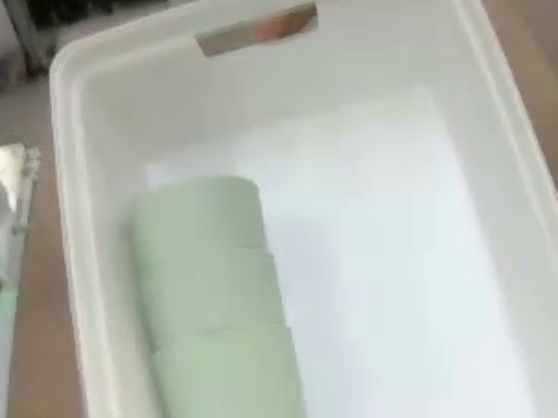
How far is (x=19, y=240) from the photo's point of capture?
0.832 metres

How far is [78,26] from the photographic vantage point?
8.037 feet

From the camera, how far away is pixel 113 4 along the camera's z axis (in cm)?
247.2

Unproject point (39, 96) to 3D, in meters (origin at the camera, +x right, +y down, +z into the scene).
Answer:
(-0.870, -0.416, 2.286)

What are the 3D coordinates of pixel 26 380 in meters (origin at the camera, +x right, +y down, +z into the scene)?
(-0.223, 0.149, 0.540)

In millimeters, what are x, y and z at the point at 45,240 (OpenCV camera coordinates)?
(-237, 30, 643)

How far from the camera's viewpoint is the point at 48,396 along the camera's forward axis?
528 mm

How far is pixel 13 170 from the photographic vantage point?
91.1 centimetres

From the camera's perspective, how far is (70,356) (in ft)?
1.813

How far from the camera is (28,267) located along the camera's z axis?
2.033 ft

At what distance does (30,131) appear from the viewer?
2172 mm

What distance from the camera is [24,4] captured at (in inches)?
86.08
